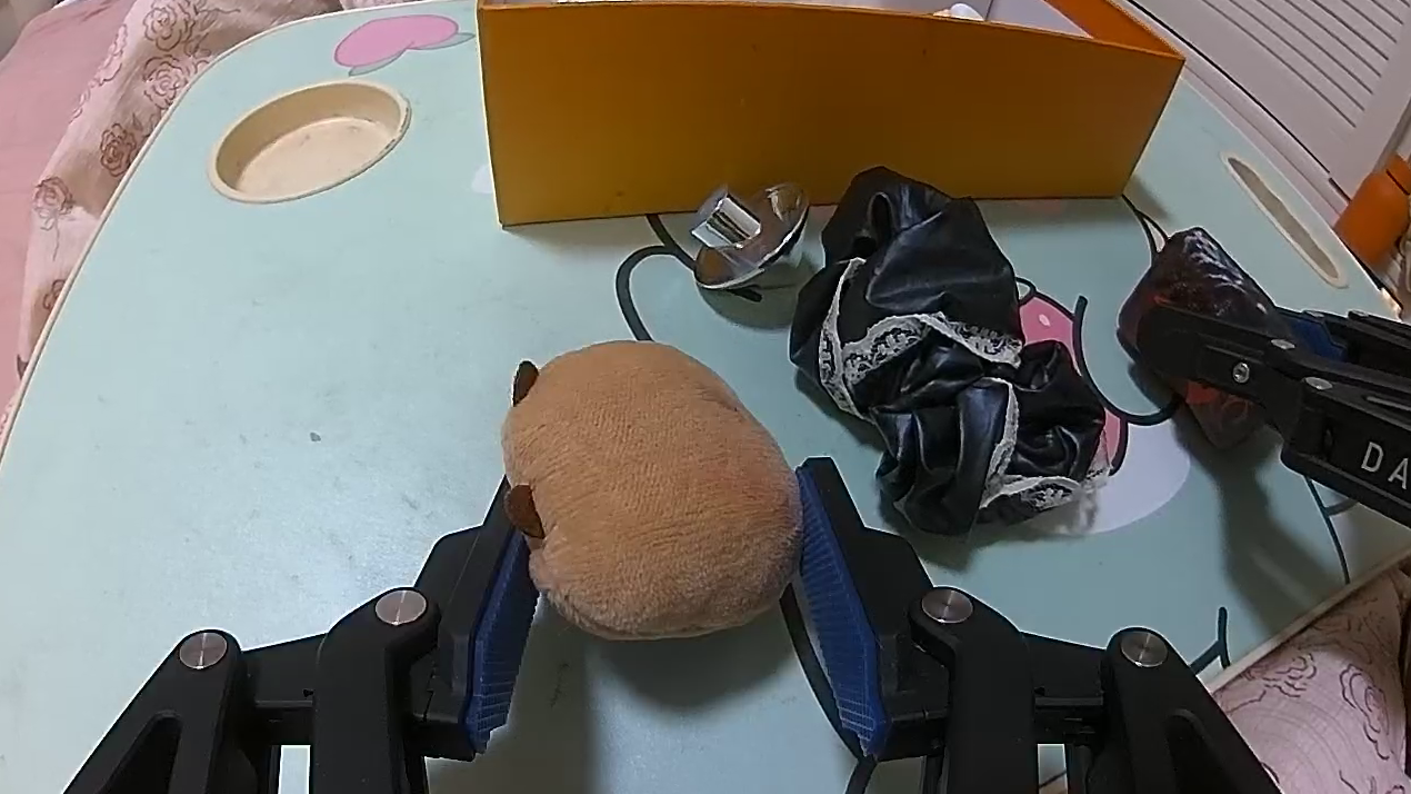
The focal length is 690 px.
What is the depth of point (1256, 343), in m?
0.125
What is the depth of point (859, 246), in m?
0.152
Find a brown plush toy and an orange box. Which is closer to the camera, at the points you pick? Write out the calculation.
Brown plush toy: at (656, 503), depth ≈ 9.2 cm
Orange box: at (754, 71), depth ≈ 17.0 cm
Depths: 9.2 < 17.0
Answer: brown plush toy
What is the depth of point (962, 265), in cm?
13.6
